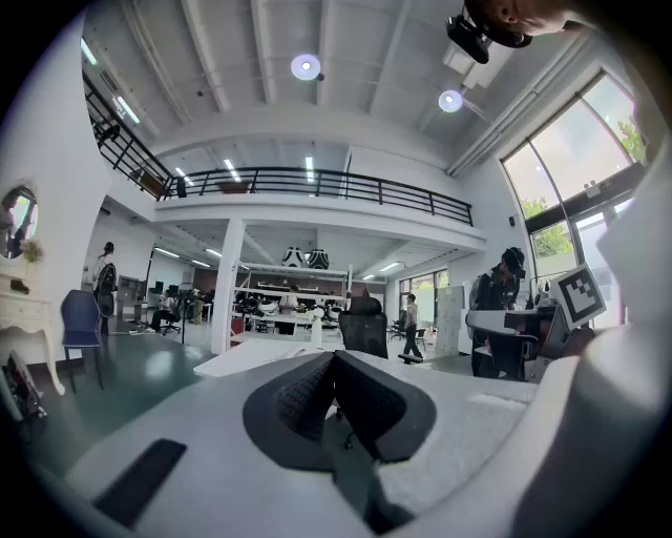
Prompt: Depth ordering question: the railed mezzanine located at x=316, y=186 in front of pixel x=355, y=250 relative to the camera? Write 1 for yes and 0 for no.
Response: 1

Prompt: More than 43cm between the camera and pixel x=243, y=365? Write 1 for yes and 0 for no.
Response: 1

